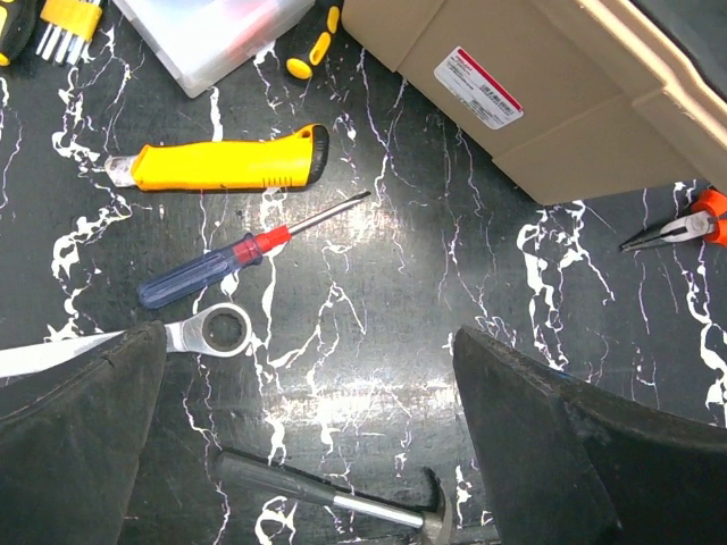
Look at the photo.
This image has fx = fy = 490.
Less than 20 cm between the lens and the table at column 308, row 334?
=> no
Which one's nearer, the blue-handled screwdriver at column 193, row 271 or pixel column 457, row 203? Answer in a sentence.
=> Between the blue-handled screwdriver at column 193, row 271 and pixel column 457, row 203, the one more in the foreground is the blue-handled screwdriver at column 193, row 271.
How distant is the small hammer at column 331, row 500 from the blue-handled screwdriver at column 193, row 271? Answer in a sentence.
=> The distance from the blue-handled screwdriver at column 193, row 271 to the small hammer at column 331, row 500 is 17.5 cm.
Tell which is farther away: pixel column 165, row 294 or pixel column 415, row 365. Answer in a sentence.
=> Between pixel column 165, row 294 and pixel column 415, row 365, the object deeper in the scene is pixel column 415, row 365.
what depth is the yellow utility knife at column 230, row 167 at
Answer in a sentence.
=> From the look of it, the yellow utility knife at column 230, row 167 is 30.5 cm from the camera.
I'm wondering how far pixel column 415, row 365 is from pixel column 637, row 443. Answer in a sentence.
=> Pixel column 415, row 365 lies at a distance from pixel column 637, row 443 of about 28.3 cm.
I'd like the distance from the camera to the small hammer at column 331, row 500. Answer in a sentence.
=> Looking through the camera, the small hammer at column 331, row 500 is about 32.2 cm away.
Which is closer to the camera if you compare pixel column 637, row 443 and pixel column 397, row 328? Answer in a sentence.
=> Comparing pixel column 637, row 443 and pixel column 397, row 328, the smaller distance from the camera belongs to pixel column 637, row 443.
